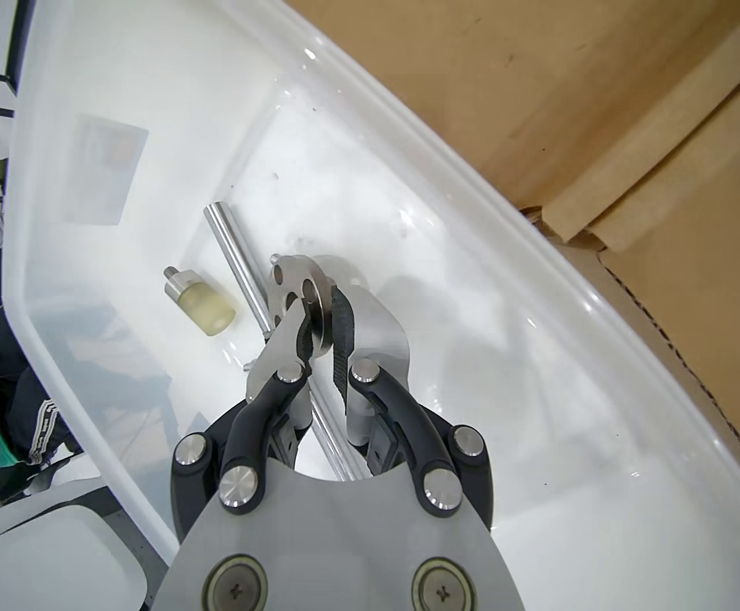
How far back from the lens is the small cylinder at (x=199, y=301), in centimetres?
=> 19.0 centimetres
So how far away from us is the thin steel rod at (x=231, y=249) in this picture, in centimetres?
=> 17.9 centimetres
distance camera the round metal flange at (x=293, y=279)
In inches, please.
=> 5.0 inches
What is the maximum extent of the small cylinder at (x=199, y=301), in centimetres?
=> 6.3 centimetres
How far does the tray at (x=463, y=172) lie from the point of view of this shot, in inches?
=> 4.8 inches
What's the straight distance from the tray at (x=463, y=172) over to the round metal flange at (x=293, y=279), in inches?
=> 3.6 inches
